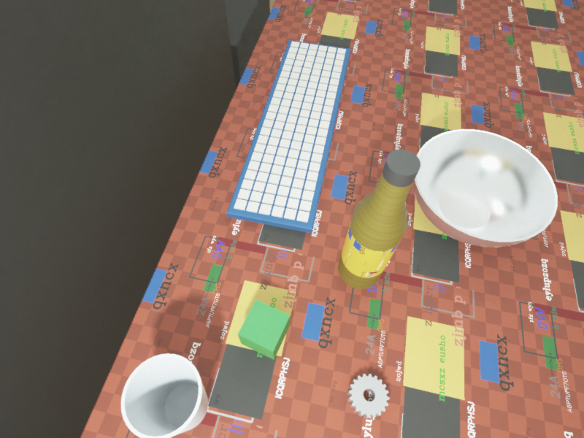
the gear at [376, 392] range from camera (mm):
437
which nearer the spot at [471, 178] vs the bottle at [379, 223]:
bottle at [379, 223]
sensor-to-keyboard at [293, 139] distance (mm):
636
depth offset the bowl at [483, 188] relative to the spot at [563, 382] (mm):
142
range to the spot at [2, 140] (mm):
518
lens-to-spot at [139, 393] distance (mm):
378
